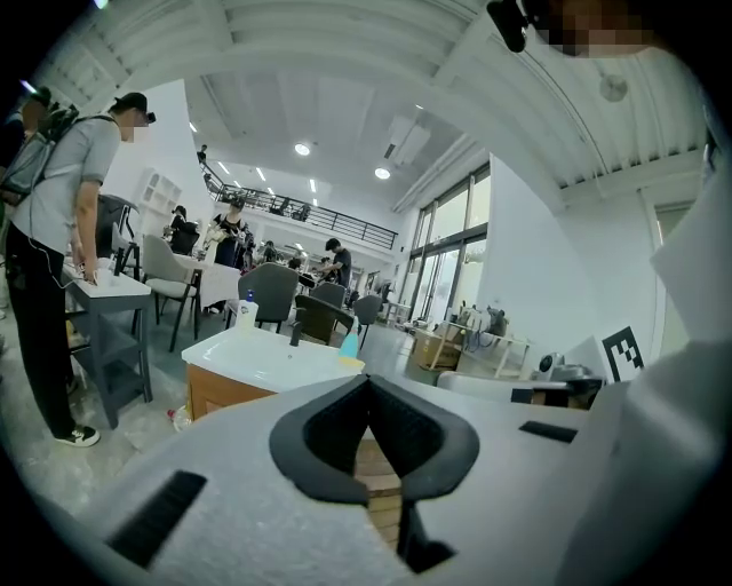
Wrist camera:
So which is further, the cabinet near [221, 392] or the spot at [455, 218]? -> spot at [455, 218]
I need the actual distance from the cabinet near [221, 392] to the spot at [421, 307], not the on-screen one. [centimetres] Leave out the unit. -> 467.1
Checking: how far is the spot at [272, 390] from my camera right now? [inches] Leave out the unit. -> 16.7
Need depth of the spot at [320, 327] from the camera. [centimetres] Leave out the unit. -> 107.4
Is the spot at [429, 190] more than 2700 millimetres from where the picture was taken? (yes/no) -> Yes.
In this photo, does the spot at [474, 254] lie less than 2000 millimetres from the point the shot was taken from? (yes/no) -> No.
